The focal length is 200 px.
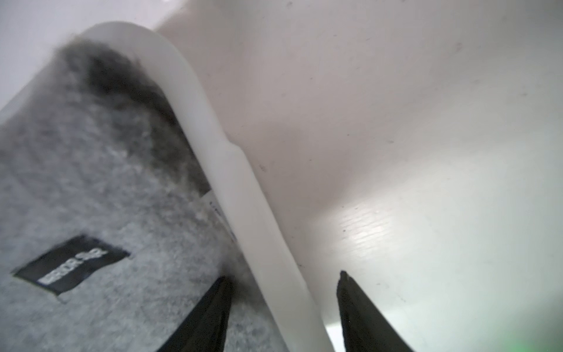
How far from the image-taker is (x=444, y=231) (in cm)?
12.0

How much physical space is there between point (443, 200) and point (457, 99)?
0.174ft

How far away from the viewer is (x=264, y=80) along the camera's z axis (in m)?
0.116

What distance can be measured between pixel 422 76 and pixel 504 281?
0.126 meters

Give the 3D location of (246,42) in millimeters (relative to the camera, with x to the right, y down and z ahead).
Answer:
(-20, -71, 113)

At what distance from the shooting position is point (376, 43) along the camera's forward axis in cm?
10.5

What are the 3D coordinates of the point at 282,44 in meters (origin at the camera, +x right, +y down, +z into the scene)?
(0.000, -0.068, 0.111)

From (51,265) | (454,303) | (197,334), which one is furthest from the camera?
(454,303)

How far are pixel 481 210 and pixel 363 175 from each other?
2.73 inches

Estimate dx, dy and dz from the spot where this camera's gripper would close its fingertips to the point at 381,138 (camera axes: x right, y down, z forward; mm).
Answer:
(57, -70, 19)

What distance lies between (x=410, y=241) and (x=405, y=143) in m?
0.057

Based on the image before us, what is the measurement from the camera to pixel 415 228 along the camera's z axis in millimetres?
121

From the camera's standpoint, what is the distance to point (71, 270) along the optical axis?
3.43 inches

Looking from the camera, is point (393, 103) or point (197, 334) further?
point (393, 103)

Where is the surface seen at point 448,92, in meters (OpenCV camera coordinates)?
(0.090, -0.041, 0.106)

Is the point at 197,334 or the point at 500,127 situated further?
the point at 500,127

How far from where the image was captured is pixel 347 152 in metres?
0.117

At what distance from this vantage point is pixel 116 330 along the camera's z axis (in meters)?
0.098

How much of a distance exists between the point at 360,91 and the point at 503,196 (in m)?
0.098

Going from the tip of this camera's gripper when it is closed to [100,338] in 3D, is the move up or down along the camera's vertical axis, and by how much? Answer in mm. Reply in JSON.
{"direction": "down", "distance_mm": 25}

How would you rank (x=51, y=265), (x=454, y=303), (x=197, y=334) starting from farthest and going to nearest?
(x=454, y=303) > (x=51, y=265) > (x=197, y=334)

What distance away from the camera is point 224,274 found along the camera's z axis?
11.2cm

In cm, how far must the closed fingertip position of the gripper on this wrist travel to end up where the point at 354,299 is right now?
3.4

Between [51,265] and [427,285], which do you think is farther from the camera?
[427,285]

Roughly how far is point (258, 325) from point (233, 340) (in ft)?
0.051

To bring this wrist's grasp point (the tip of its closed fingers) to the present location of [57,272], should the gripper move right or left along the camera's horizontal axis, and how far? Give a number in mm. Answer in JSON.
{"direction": "left", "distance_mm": 99}

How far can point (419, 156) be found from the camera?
0.113 metres
